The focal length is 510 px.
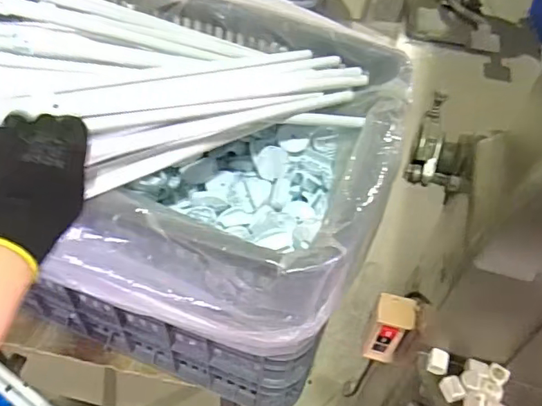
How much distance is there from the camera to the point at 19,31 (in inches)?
26.10

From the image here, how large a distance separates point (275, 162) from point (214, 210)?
11.9 centimetres

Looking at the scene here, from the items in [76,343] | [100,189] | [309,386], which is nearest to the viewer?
[100,189]

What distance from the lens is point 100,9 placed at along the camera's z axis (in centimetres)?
79.3

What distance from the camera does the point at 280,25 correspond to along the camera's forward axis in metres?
0.77

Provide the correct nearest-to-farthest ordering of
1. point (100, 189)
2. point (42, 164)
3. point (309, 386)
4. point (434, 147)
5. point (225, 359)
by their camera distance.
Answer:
point (42, 164) < point (100, 189) < point (434, 147) < point (225, 359) < point (309, 386)

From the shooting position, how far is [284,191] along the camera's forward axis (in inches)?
28.46

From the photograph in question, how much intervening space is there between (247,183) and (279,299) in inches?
9.61

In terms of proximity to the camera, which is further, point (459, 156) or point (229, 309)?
point (459, 156)

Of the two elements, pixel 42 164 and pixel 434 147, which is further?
pixel 434 147

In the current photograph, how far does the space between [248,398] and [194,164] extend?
1.174 ft

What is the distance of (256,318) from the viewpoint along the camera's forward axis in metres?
0.55

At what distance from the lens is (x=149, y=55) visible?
71.7 centimetres

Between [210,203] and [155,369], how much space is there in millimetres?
316

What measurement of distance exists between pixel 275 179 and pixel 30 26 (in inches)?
15.28

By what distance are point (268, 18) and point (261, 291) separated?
456 mm

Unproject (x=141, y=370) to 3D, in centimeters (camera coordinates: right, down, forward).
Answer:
(-20.5, 26.6, 82.4)

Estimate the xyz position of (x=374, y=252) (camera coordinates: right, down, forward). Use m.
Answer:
(0.413, 0.197, 2.029)

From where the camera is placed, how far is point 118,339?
0.83 metres

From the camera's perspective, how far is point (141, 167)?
21.78 inches

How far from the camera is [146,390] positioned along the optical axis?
152.7 centimetres

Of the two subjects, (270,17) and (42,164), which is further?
(270,17)

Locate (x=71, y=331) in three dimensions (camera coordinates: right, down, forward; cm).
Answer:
(-32.2, 20.8, 84.1)
